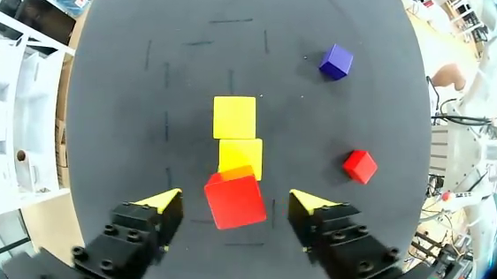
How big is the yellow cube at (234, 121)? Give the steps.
True span ≈ 3.0 cm
Opposite edges: (234, 96), (234, 139)
Span in the image = 139 − 96 = 43 px
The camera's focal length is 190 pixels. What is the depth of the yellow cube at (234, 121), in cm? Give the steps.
Distance = focal length × true span / span in the image = 190 × 3.0 / 43 = 13.3 cm
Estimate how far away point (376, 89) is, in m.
0.212
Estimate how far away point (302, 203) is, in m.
0.088
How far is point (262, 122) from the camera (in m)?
0.217
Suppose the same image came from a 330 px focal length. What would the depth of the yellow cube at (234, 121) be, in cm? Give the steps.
Distance = focal length × true span / span in the image = 330 × 3.0 / 43 = 23.0 cm
